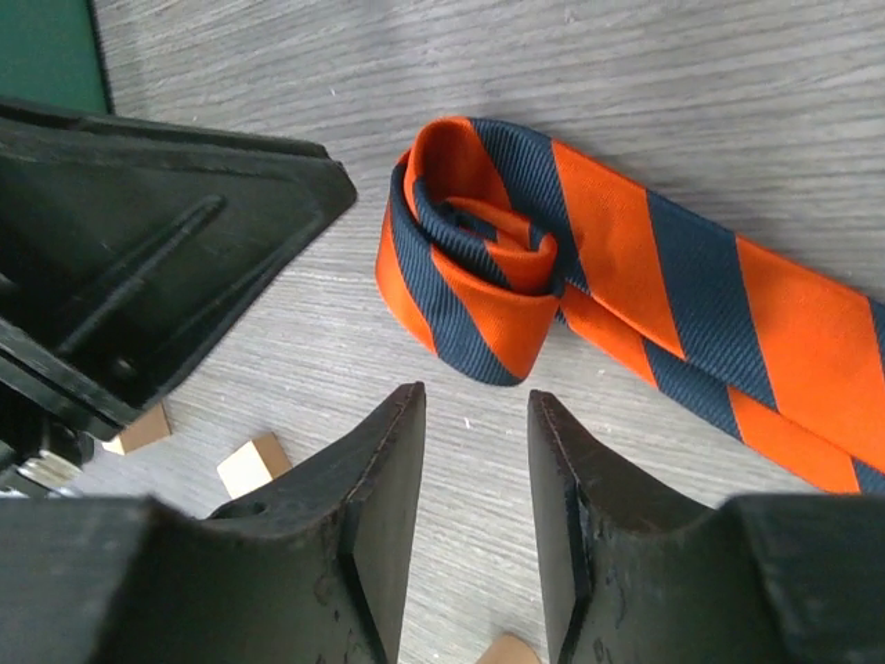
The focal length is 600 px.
Q1. In a selfie-style mirrored version of this photo, is the pale wooden peg at (255, 464) on the right side?
A1. yes

Q2. Coming at the orange-and-navy diagonally striped fabric necktie at (527, 238) from the same side as the pale wooden peg at (255, 464): is that the right or left in the camera image?
A2. left

Q3. Measuring in pixels up from the bottom edge of the photo, is the pale wooden peg at (255, 464) at a greater height than the orange-and-navy diagonally striped fabric necktie at (527, 238)?
A3. no

Q4. To focus on the pale wooden peg at (255, 464) instead of the orange-and-navy diagonally striped fabric necktie at (527, 238), should a photographer set the lens nearer or farther?
A4. farther

